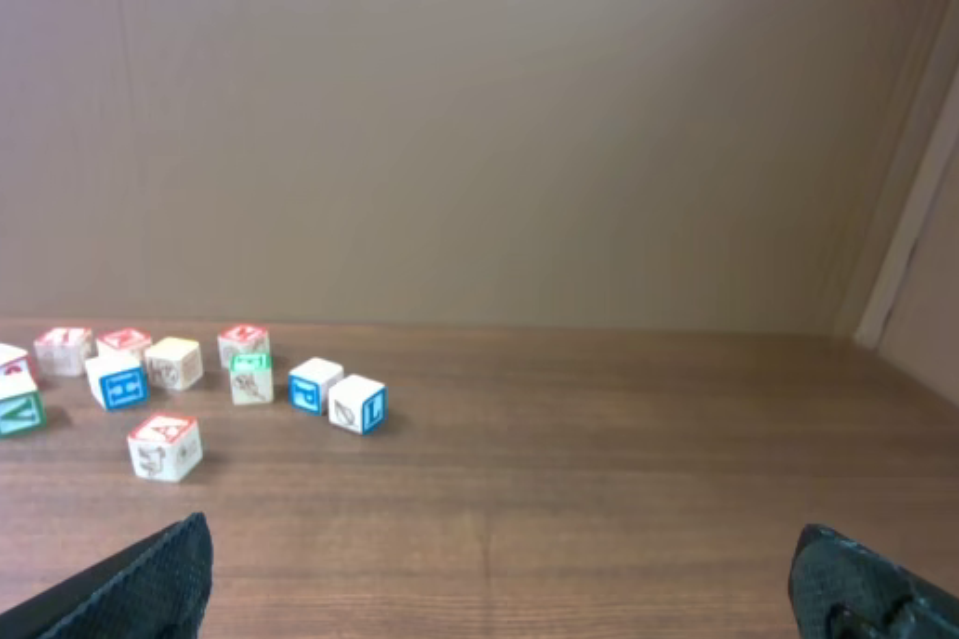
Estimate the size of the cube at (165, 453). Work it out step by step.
Real size ≈ 4.1 cm
Endpoints: (165, 415), (165, 480)
Size in pixels = 480 − 415 = 65 px
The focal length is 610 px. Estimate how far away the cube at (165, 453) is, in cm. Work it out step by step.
Depth = focal length × real size ÷ size in pixels = 610 × 4.1 ÷ 65 = 38.5 cm
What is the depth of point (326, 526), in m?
0.356
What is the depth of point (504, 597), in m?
0.320
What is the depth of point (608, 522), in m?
0.380
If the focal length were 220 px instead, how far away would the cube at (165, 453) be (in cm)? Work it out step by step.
Depth = focal length × real size ÷ size in pixels = 220 × 4.1 ÷ 65 = 13.9 cm
